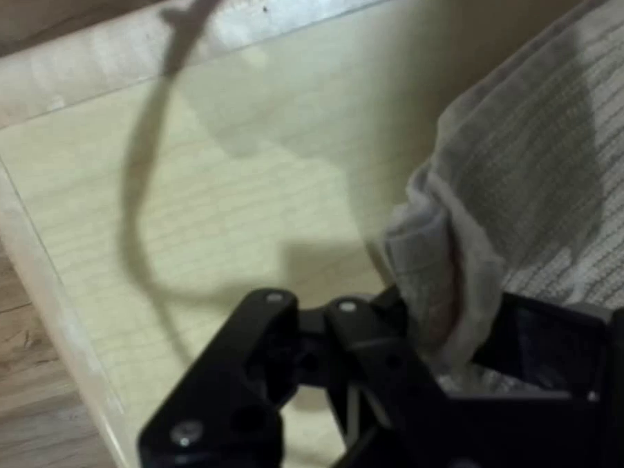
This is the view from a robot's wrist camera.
[request] How far back from the lens is the spot at pixel [506, 13]? (in cm)
[reply] 17.2 centimetres
[request] What's the distance to the spot at pixel [247, 171] from the camera position? (in cm)
[reply] 19.5 centimetres
[request] From where this photo was taken, how far away is the spot at pixel [180, 224]? (in cm)
[reply] 20.3 centimetres
[request] Tell me how far into the scene the spot at pixel [278, 276] sits, measured from the camera. (in cm)
[reply] 20.6 centimetres
[request] Determine whether the spot at pixel [518, 244] or the spot at pixel [207, 289] is closer to the camera.
[reply] the spot at pixel [518, 244]
[request] Camera distance of the spot at pixel [125, 149]? (in cm)
[reply] 19.6 centimetres
